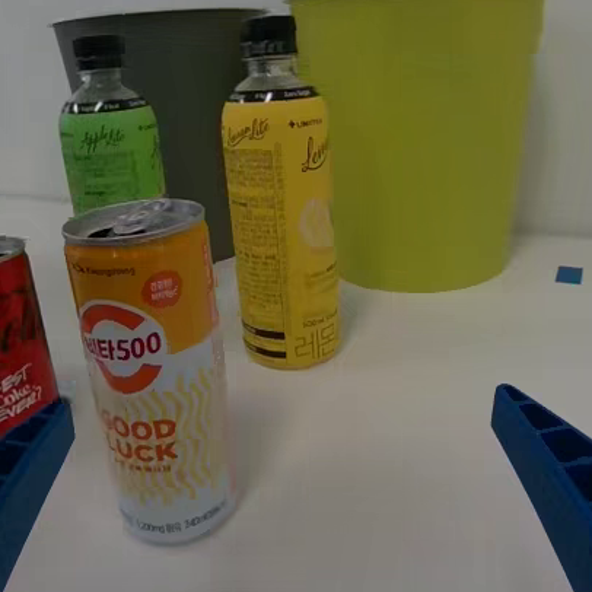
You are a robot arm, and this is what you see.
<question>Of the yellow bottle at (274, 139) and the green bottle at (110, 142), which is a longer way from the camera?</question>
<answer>green bottle</answer>
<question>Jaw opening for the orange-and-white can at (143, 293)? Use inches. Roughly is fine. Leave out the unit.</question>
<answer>2</answer>
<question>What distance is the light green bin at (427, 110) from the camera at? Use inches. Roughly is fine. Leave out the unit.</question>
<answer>16</answer>
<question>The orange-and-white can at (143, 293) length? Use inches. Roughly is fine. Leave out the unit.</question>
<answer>5</answer>
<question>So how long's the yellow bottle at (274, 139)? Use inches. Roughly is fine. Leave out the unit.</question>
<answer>8</answer>
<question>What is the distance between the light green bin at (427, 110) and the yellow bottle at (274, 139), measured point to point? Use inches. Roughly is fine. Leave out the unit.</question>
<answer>6</answer>
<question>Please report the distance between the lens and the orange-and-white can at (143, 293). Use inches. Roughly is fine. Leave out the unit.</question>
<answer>8</answer>
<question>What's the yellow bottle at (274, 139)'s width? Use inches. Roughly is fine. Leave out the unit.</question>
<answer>2</answer>
